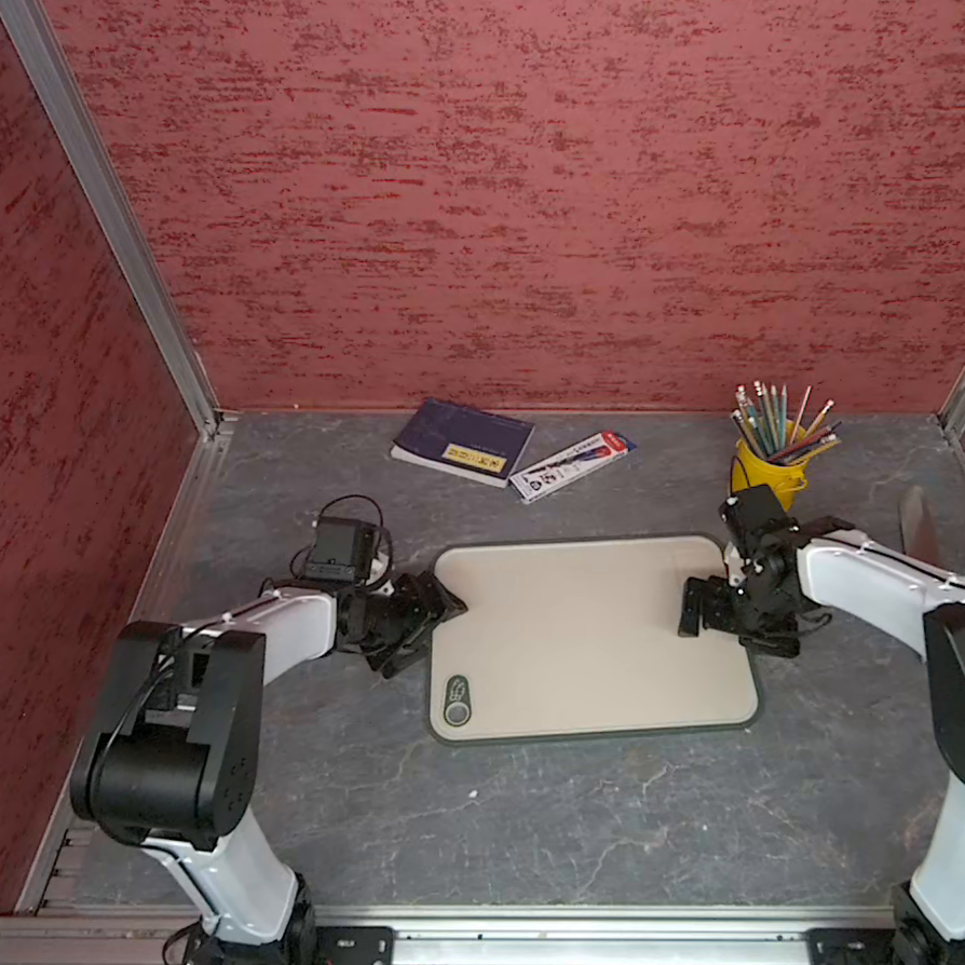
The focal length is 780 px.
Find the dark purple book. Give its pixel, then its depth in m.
(453, 440), 1.187 m
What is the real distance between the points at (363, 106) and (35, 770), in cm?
82.1
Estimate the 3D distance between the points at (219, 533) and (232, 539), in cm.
2.1
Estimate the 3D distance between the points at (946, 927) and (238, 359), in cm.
111.8
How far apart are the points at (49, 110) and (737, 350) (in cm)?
92.0
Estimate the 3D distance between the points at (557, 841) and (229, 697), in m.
0.47
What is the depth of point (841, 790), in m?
0.88
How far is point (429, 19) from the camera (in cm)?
81.9
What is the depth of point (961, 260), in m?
1.06
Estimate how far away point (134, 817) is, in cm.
47.9
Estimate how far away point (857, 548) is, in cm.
66.4
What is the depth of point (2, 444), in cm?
80.4
